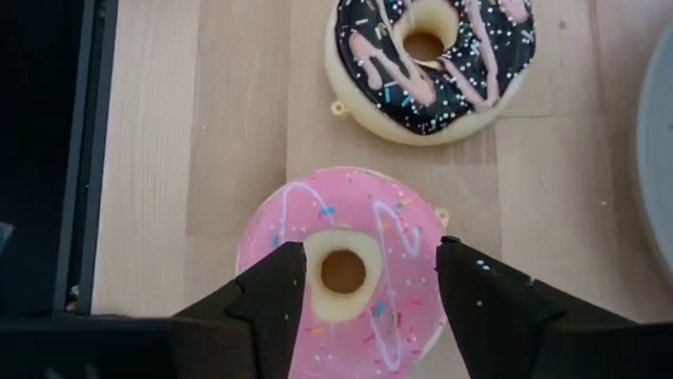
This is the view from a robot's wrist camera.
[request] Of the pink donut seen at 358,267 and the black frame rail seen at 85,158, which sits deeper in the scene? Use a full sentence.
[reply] Between the pink donut seen at 358,267 and the black frame rail seen at 85,158, the object deeper in the scene is the black frame rail.
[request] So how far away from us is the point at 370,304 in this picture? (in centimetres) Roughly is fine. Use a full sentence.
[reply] The distance from the camera to the point at 370,304 is 12 centimetres.
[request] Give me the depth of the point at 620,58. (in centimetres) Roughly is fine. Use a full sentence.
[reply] The point at 620,58 has a depth from the camera of 15 centimetres.
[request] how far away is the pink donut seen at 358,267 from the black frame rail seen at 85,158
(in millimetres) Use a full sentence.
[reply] The segment joining the black frame rail seen at 85,158 and the pink donut seen at 358,267 has a length of 145 millimetres.
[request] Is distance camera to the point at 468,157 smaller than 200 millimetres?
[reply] Yes.
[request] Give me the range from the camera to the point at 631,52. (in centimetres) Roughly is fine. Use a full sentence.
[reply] Seen from the camera, the point at 631,52 lies at a depth of 15 centimetres.
